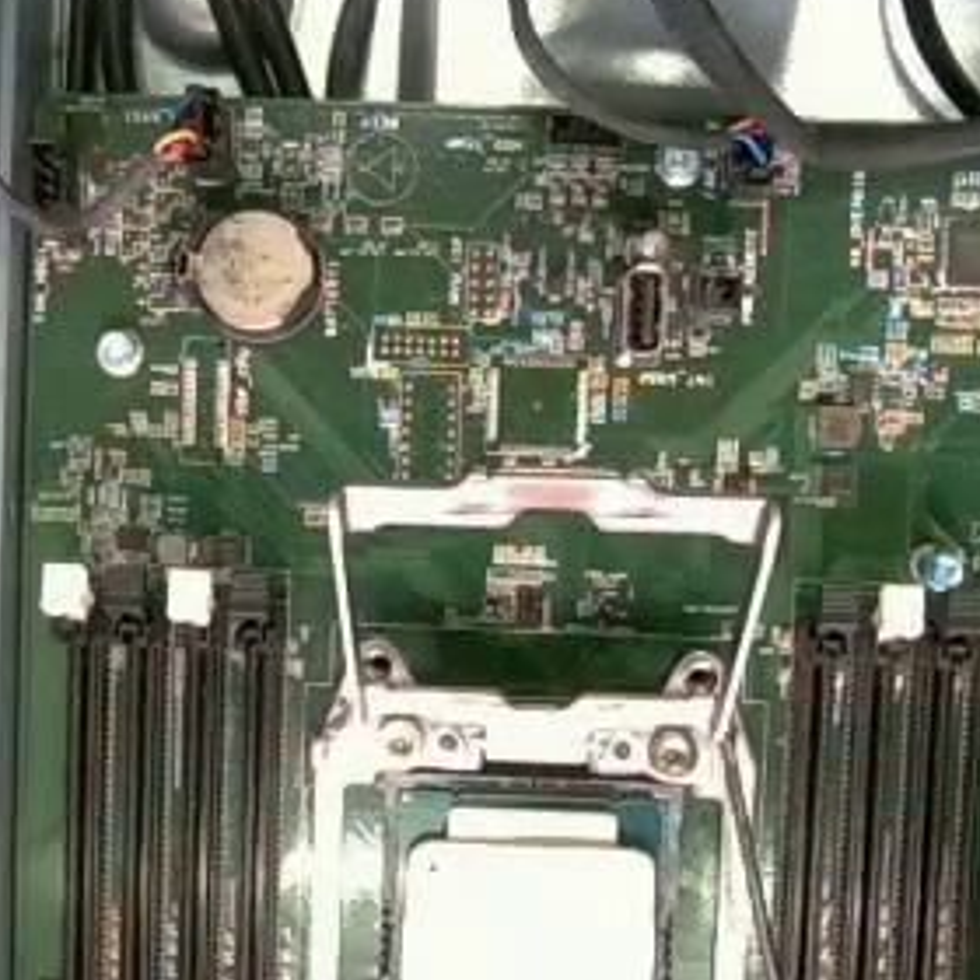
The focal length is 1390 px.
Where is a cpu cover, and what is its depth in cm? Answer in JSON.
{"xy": [558, 491], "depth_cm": 23.7}
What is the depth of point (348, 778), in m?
0.24
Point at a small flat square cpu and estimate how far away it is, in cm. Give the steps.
Location: (544, 964)
Edge pixels: (396, 966), (651, 972)
Apparent span = sqrt((651 - 396)^2 + (972 - 966)^2) = 255 px
Actual span ≈ 4.3 cm
Distance from the camera = focal length * actual span / apparent span = 1390 * 4.3 / 255 = 23.4 cm
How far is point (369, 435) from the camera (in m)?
0.24
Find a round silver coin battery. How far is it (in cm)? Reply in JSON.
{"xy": [257, 264], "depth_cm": 23.1}
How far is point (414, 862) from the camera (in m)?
0.23
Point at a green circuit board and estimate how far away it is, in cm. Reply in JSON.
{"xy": [523, 257], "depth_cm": 23.6}
